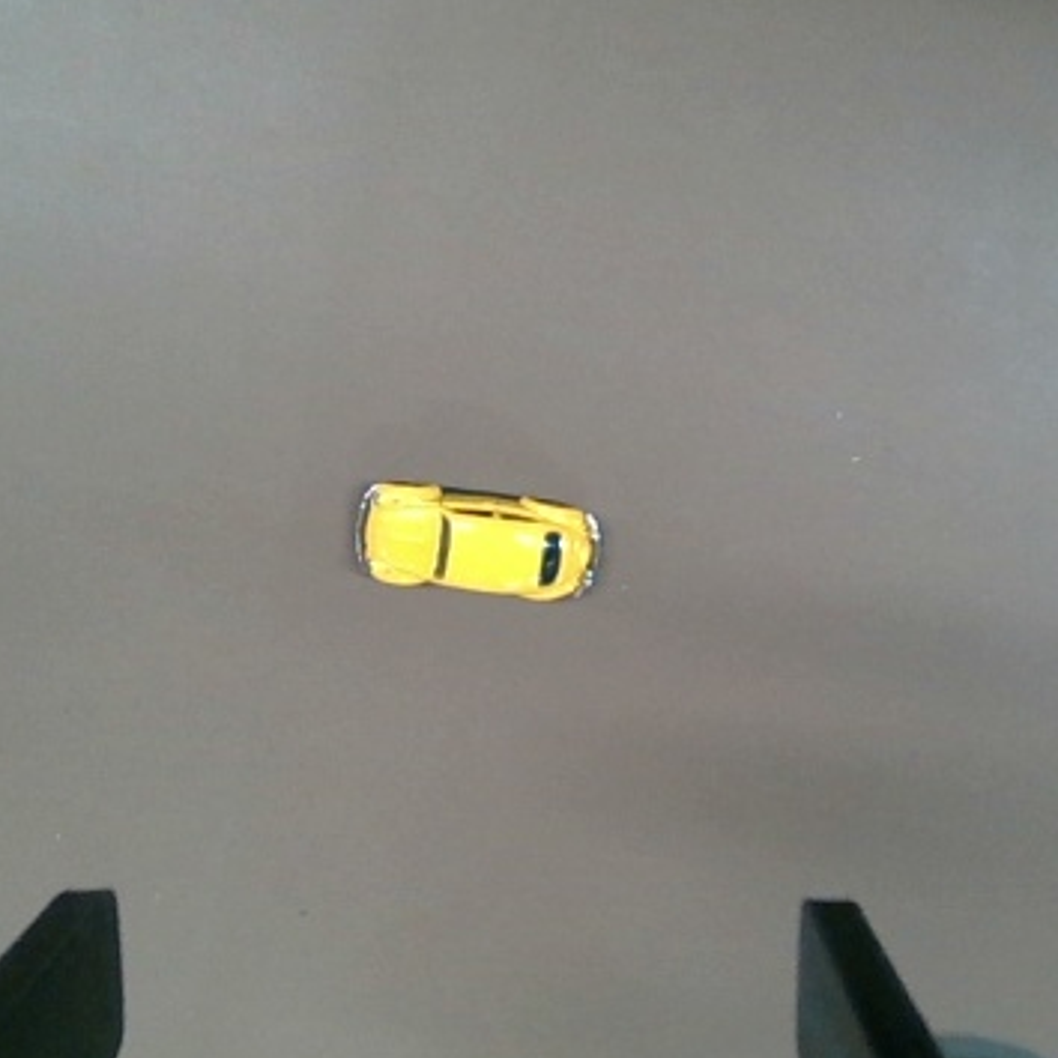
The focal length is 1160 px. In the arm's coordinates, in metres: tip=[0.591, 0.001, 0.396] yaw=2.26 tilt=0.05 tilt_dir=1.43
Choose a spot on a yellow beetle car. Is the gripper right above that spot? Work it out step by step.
Yellow beetle car: pixel (473, 542)
Where the gripper would land: (485, 508)
Offset right in the picture ~ -0.006 m
Offset up in the picture ~ -0.013 m
Picture right, in the arm's axes = (cos(yaw), sin(yaw)) = (cos(2.26), sin(2.26)) = (-0.636, 0.772)
Picture up, in the arm's axes = (-sin(yaw), cos(yaw)) = (-0.772, -0.636)
Move = offset right * picture right + offset up * picture up = -0.006 * (-0.636, 0.772) + (-0.013) * (-0.772, -0.636) = (0.014, 0.004) m
Goal = tip + move = (0.591, 0.001) + (0.014, 0.004) = (0.605, 0.005) m
Distance to move = sqrt(0.014**2 + 0.004**2) = 0.015 m
Lined up (within 0.02 m)? 0.015 < 0.02, so yes
